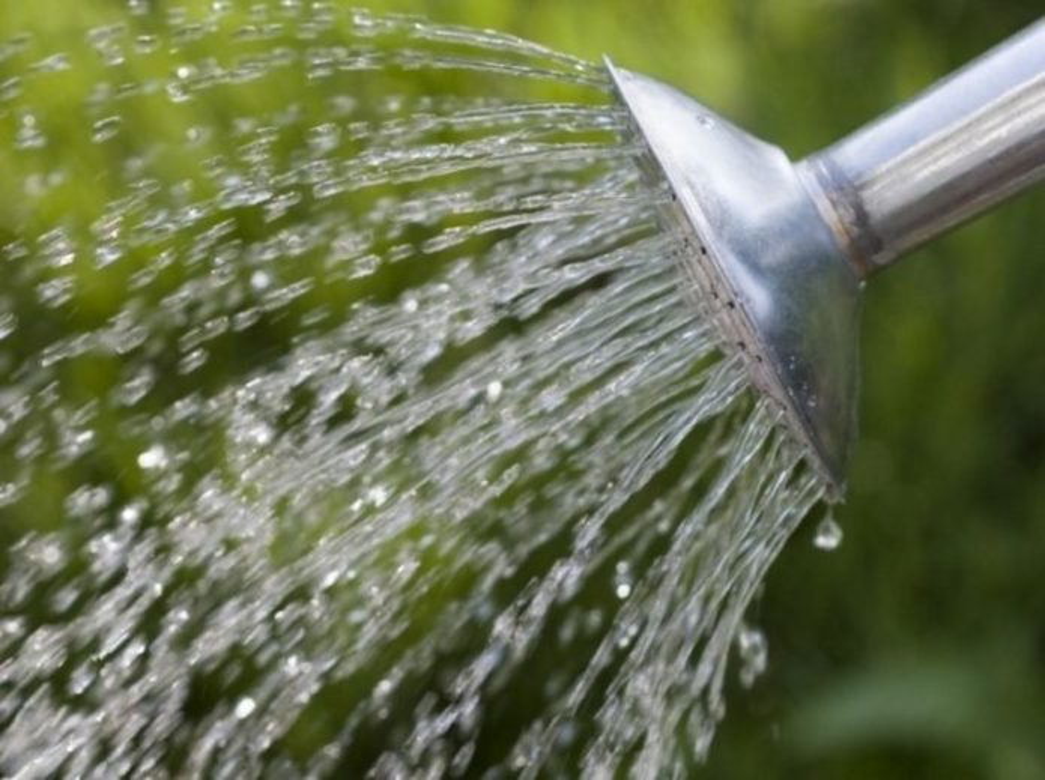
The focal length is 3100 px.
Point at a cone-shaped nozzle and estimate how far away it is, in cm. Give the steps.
Location: (760, 263)
Edges: (612, 65), (844, 480)
Span in the image = sqrt((844 - 612)^2 + (480 - 65)^2) = 475 px
Actual span: about 9.5 cm
Distance from the camera = focal length * actual span / span in the image = 3100 * 9.5 / 475 = 62.0 cm
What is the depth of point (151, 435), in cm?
91.1
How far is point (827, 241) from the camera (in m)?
0.62
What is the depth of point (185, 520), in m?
0.88
